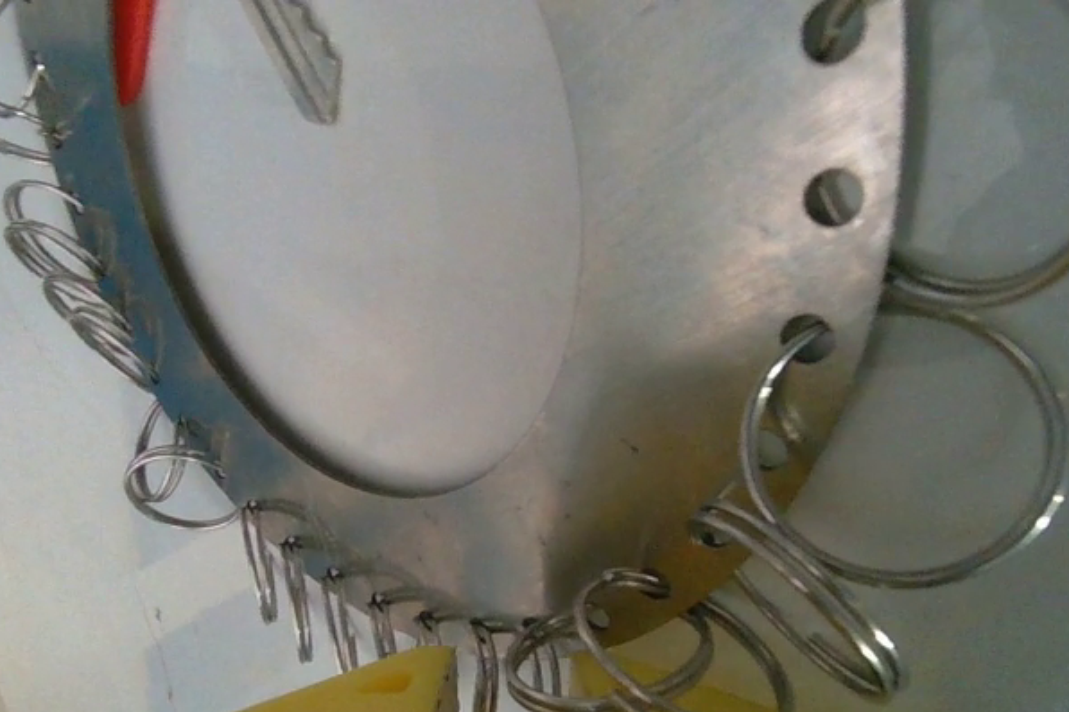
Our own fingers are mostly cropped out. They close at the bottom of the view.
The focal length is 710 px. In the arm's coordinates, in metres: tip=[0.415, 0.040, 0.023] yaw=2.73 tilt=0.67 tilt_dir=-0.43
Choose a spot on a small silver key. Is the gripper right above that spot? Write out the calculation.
Small silver key: pixel (302, 52)
Where the gripper would land: (525, 671)
Error right in the picture ≈ -0.043 m
Error up in the picture ≈ 0.076 m
Picture right, in the arm's axes = (cos(yaw), sin(yaw)) = (cos(2.73), sin(2.73)) = (-0.916, 0.400)
Picture up, in the arm's axes = (-sin(yaw), cos(yaw)) = (-0.400, -0.916)
Move = error right · picture right + error up · picture up = -0.043 · (-0.916, 0.400) + 0.076 · (-0.400, -0.916) = (0.009, -0.087) m
New position = tip + move = (0.415, 0.040) + (0.009, -0.087) = (0.424, -0.047) m
Distance to move = √(0.009² + (-0.087)²) = 0.087 m
Lined up (within 0.02 m)? 0.087 ≥ 0.02, so no
